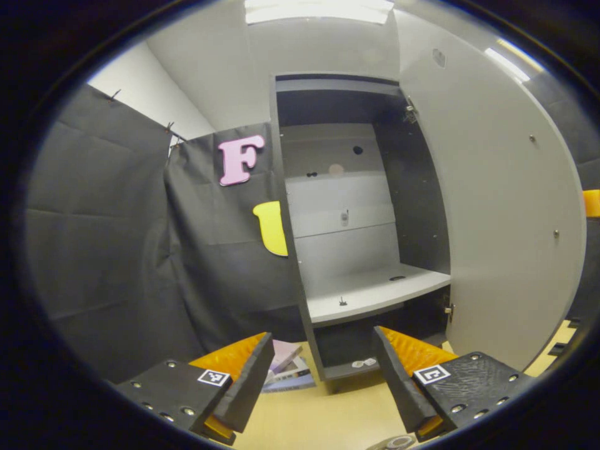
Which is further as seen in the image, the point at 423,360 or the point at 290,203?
the point at 290,203

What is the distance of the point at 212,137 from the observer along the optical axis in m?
1.069

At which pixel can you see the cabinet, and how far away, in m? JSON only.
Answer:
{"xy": [343, 250], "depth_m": 0.650}

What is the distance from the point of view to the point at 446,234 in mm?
397

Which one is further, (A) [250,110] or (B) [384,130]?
(A) [250,110]

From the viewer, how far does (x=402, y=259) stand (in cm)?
64.6

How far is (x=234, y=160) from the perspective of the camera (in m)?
1.039

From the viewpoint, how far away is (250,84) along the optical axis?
1.734 metres

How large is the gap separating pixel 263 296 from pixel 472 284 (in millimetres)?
858

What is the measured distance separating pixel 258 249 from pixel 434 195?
2.581 feet

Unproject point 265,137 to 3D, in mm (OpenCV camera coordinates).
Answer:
(-211, -588, 1070)

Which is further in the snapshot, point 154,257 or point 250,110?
point 250,110

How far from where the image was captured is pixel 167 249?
86.5 centimetres

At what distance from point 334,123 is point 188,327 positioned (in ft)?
4.144

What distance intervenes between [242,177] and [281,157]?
29.24 inches

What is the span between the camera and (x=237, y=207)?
987 mm

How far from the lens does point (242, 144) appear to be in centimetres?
105.3

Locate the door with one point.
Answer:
(499, 206)

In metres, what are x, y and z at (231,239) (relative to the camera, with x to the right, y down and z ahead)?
(-0.340, 0.081, 0.948)
